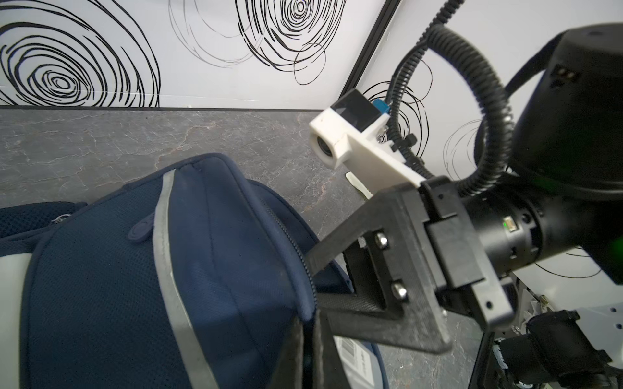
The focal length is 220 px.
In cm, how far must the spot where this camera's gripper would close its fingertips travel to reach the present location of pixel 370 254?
4.2

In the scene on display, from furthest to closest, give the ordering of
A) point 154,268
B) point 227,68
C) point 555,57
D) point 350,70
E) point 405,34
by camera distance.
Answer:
1. point 350,70
2. point 405,34
3. point 227,68
4. point 154,268
5. point 555,57

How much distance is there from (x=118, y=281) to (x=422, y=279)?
0.18 metres

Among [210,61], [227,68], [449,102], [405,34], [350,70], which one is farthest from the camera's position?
[350,70]

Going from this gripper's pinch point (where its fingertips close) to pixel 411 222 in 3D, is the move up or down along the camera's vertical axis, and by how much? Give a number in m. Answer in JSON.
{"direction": "up", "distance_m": 0.040}

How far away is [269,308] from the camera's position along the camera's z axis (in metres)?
0.11

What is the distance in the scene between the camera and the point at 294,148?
57.1 cm

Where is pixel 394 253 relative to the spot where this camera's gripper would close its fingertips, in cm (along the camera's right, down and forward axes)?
(4.0, -2.7, 0.6)

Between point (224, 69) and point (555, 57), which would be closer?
point (555, 57)

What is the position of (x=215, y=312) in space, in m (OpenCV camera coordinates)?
(-0.049, 0.056, 0.114)

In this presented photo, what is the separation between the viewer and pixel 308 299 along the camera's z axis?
0.09m

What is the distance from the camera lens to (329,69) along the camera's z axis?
28.71 inches

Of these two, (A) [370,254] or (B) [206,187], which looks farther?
(B) [206,187]

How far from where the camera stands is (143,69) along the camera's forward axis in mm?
439

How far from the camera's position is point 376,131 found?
0.15 metres

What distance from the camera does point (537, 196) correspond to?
0.13 m

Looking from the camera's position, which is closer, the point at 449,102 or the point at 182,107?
the point at 182,107

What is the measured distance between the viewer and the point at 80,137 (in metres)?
0.35

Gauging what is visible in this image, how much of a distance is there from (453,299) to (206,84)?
613 millimetres

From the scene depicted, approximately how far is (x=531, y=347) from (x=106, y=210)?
1.939ft

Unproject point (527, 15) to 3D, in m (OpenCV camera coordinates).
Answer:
(0.497, -0.391, 0.496)

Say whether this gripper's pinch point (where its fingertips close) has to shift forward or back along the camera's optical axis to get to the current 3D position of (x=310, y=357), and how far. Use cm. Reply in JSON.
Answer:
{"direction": "back", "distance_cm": 1.7}

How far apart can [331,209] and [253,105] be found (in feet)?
1.27

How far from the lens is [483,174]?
10.8 centimetres

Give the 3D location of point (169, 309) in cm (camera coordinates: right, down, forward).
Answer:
(-7.5, 5.6, 11.7)

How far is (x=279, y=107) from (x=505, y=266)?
0.70 m
